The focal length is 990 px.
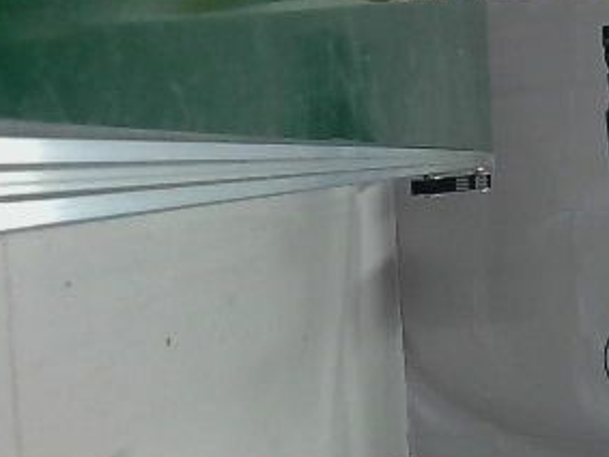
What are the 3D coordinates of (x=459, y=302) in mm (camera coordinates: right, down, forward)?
(261, 125, 1662)

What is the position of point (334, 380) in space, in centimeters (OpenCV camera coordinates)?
(3.8, 18.7, 124.3)

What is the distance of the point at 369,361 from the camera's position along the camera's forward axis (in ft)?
4.734

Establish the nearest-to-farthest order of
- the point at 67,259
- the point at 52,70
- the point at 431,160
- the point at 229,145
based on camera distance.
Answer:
1. the point at 52,70
2. the point at 229,145
3. the point at 67,259
4. the point at 431,160

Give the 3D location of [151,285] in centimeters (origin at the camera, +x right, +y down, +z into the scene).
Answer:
(-11.0, 4.1, 74.6)

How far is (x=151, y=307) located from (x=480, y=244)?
986 millimetres

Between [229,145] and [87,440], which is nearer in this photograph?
[229,145]

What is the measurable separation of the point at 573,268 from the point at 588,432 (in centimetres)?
27.3

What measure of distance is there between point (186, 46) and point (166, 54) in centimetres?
1.5

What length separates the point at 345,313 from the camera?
1.309m

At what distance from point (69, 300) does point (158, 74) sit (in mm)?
391

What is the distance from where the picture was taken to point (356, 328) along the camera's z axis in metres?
1.375

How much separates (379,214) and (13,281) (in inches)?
40.38

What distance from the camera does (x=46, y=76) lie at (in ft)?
0.689

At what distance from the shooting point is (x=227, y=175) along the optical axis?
31.6 centimetres

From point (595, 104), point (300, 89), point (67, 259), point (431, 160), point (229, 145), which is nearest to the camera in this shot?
point (229, 145)

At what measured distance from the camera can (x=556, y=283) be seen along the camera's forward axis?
1615 millimetres

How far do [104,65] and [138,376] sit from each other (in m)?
0.512

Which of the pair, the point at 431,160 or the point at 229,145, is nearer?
the point at 229,145

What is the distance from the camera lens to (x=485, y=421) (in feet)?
5.475

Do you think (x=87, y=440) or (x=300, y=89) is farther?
(x=87, y=440)

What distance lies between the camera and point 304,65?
41.0 cm

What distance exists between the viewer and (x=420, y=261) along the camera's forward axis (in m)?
1.674
